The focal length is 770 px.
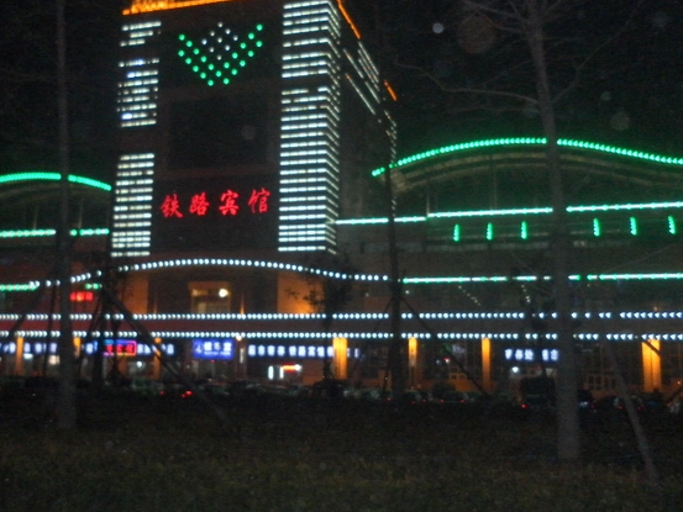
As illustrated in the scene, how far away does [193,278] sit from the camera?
49523 mm

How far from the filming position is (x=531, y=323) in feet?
57.4

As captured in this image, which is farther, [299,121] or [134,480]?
[299,121]

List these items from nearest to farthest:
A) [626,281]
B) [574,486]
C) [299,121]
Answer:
1. [574,486]
2. [626,281]
3. [299,121]

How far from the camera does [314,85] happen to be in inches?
1878

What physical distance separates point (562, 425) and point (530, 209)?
1466 inches

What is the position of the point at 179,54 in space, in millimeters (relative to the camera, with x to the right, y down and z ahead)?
(-10691, -13315, 50375)

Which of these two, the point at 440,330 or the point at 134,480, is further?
the point at 440,330

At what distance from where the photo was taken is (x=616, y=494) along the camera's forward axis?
6.22 metres

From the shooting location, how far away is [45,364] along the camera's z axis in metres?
19.9

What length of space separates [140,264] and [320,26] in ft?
61.4

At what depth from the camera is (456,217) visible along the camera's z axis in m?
46.0

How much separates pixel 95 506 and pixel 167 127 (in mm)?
45490

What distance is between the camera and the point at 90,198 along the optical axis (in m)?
54.7

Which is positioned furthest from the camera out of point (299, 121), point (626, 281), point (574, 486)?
point (299, 121)

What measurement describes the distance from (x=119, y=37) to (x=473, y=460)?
1003 centimetres

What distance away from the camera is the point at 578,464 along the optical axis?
27.5 feet

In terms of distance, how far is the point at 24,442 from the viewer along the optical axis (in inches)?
349

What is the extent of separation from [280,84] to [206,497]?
144ft

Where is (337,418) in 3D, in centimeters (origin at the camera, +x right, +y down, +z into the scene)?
(-8, 306, 1465)

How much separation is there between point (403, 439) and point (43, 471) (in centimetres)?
538

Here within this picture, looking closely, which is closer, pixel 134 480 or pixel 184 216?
pixel 134 480

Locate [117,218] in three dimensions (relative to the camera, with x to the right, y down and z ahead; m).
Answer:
(-14.89, -2.47, 50.64)
